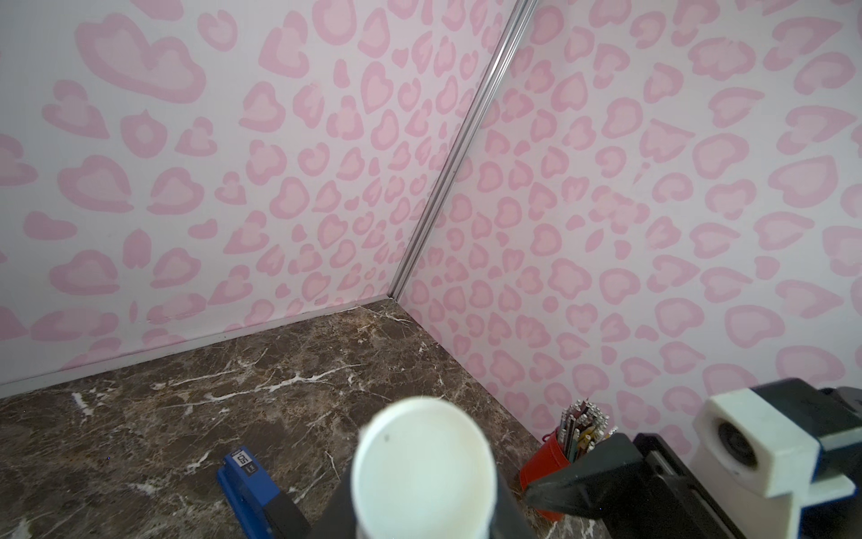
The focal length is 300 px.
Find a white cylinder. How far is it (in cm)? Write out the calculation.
Location: (405, 497)
Endpoints: (352, 468), (495, 468)
Span in the image = 495 - 352 = 143 px
Real span ≈ 2.7 cm
Distance = focal length × real span / span in the image = 300 × 2.7 / 143 = 5.7 cm
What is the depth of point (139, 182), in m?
0.361
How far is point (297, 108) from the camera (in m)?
0.452
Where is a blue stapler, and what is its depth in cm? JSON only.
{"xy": [270, 517], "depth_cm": 6.1}
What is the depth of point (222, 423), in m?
0.418
